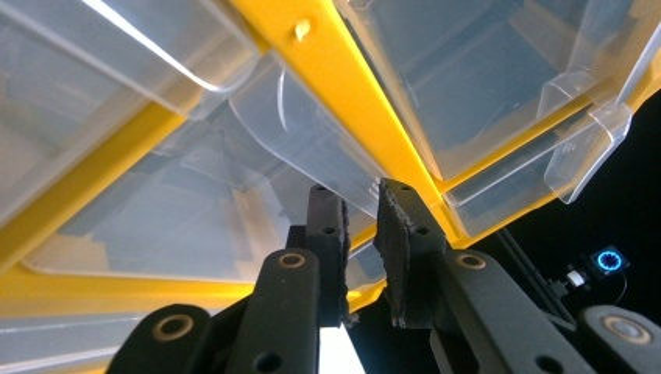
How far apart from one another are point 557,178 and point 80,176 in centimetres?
25.1

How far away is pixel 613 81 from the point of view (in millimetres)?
131

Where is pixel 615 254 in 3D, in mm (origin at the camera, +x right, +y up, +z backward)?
(1059, -251, -1250)

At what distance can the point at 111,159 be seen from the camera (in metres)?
0.064

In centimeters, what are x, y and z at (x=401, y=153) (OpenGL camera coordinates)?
(1.8, 0.9, -8.6)

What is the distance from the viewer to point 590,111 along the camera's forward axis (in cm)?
14.5

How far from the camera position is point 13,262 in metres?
0.074

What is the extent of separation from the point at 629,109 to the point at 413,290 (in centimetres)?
13.5

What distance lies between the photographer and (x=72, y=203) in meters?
0.068

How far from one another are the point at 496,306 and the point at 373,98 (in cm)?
4.9

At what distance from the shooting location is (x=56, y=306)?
98 millimetres

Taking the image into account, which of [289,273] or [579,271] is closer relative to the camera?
[289,273]

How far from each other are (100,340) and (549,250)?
159.1 centimetres

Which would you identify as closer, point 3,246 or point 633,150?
point 3,246

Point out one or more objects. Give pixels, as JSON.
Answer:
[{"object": "clear drawer", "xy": [304, 133]}]

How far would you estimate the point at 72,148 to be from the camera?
0.064 metres

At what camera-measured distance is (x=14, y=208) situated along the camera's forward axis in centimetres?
6.7

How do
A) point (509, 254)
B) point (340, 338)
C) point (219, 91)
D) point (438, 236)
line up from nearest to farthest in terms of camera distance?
1. point (219, 91)
2. point (438, 236)
3. point (340, 338)
4. point (509, 254)
